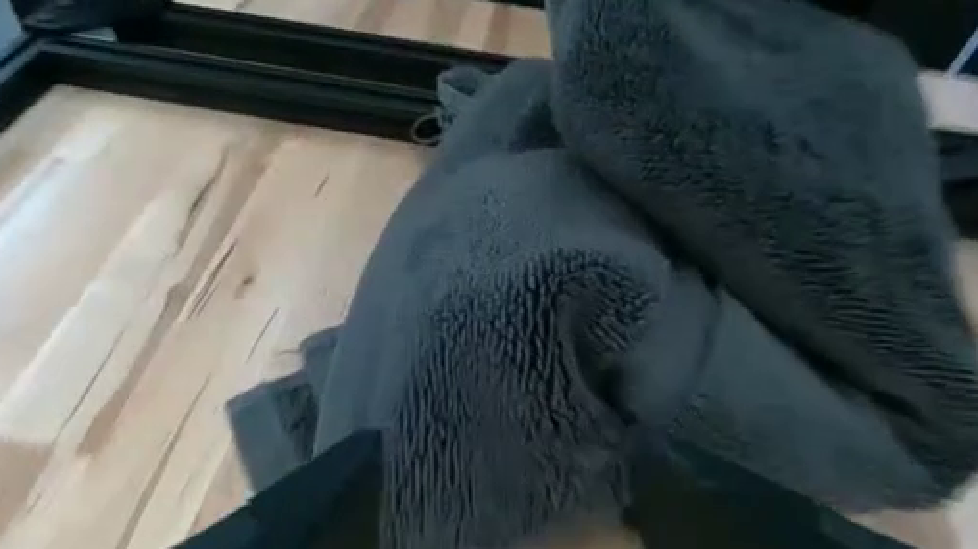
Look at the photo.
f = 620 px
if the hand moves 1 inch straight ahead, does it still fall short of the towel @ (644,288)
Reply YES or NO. YES.
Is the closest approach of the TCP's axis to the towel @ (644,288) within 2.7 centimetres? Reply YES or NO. NO.
